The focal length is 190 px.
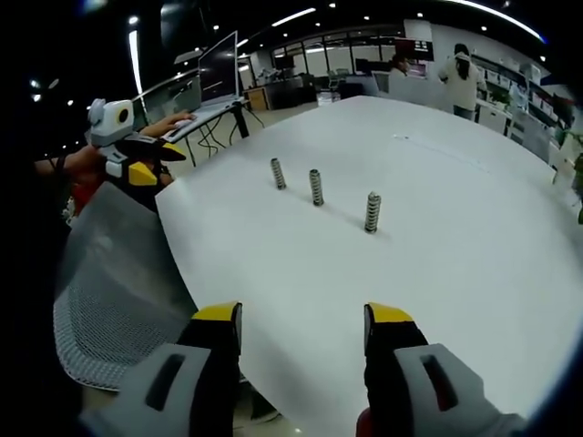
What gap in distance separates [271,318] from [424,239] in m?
0.209

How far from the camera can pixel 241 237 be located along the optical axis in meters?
0.277

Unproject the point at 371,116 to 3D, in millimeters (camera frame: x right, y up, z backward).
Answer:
(265, 389, -598)

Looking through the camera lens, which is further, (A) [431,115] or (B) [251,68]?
(B) [251,68]

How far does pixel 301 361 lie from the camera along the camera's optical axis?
0.146 metres

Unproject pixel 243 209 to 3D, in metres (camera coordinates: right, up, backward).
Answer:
(-0.096, 0.022, -0.325)

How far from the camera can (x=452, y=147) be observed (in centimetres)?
37.4

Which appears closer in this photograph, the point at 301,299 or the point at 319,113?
the point at 301,299

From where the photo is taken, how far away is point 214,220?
0.319m

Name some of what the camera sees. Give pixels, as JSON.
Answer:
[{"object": "grey mesh chair", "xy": [110, 291]}]

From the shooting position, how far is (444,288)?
16.1 centimetres

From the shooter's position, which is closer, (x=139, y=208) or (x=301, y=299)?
(x=301, y=299)

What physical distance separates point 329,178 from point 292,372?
0.305m

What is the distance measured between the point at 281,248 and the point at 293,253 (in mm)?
19

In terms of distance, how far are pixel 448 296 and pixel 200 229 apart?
1.239 feet

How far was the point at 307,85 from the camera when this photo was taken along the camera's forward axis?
4.339m

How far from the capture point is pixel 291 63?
3814 mm

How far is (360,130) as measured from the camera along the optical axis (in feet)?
1.643
